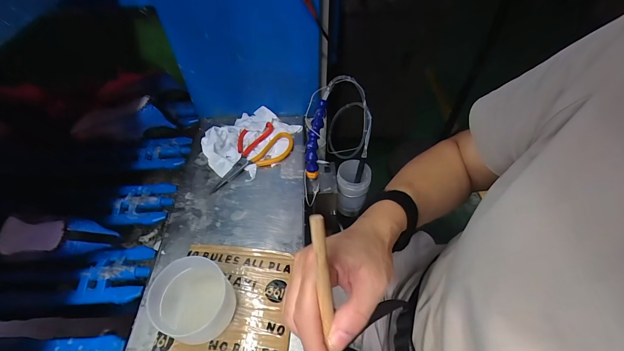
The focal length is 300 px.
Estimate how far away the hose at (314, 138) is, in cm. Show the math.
Endpoints: (320, 99), (310, 178)
Real size ~ 14.7 cm
Size in the image = sqrt((320 - 310)**2 + (178 - 99)**2) = 80 px
Depth = focal length * real size / size in the image = 300 * 14.7 / 80 = 55.1 cm
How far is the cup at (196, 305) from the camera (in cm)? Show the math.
Endpoints: (145, 300), (236, 300)
Real size ~ 11.7 cm
Size in the image = 236 - 145 = 91 px
Depth = focal length * real size / size in the image = 300 * 11.7 / 91 = 38.6 cm
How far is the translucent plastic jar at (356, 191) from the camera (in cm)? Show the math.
Endpoints: (353, 159), (353, 216)
Real size ~ 13.1 cm
Size in the image = 216 - 159 = 57 px
Depth = focal length * real size / size in the image = 300 * 13.1 / 57 = 68.9 cm
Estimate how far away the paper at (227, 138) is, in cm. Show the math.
Endpoints: (213, 170), (275, 113)
Real size ~ 17.2 cm
Size in the image = sqrt((275 - 213)**2 + (170 - 113)**2) = 84 px
Depth = focal length * real size / size in the image = 300 * 17.2 / 84 = 61.4 cm
